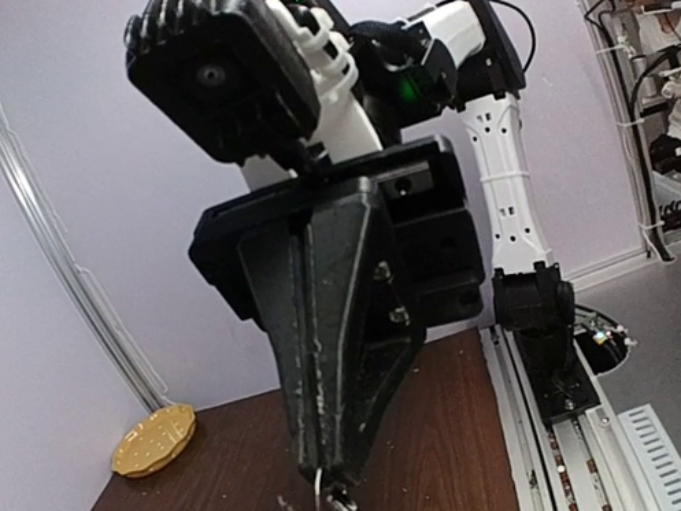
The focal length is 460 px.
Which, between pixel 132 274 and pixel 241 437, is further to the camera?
pixel 132 274

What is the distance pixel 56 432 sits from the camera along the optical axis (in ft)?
2.193

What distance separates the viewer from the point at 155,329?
2.816 feet

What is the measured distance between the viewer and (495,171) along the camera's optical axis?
0.462 m

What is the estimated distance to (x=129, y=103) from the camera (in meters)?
0.701

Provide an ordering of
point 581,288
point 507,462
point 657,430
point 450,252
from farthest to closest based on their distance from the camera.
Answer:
point 581,288, point 507,462, point 657,430, point 450,252

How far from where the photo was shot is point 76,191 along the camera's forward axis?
77.5cm

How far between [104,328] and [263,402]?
383 millimetres

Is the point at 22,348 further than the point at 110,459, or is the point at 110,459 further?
the point at 110,459

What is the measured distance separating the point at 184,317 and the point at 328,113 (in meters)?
0.767

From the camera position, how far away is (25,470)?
575mm

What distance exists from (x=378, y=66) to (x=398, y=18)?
44.4 centimetres

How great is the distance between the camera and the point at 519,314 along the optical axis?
0.464m

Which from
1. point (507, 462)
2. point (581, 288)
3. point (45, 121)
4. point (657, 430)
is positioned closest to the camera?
point (657, 430)

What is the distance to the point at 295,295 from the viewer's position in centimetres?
13.0

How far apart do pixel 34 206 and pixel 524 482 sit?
0.944m

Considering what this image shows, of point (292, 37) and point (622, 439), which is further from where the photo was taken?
point (622, 439)

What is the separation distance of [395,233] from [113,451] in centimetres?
85.7

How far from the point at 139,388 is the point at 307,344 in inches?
36.15

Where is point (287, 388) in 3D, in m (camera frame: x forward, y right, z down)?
(0.119, -0.014, 0.035)

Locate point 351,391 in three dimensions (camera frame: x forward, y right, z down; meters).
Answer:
(0.116, 0.003, 0.035)

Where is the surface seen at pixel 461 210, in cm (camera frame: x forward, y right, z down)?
(14.9, 4.0, -1.5)

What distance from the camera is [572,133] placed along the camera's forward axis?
622 mm
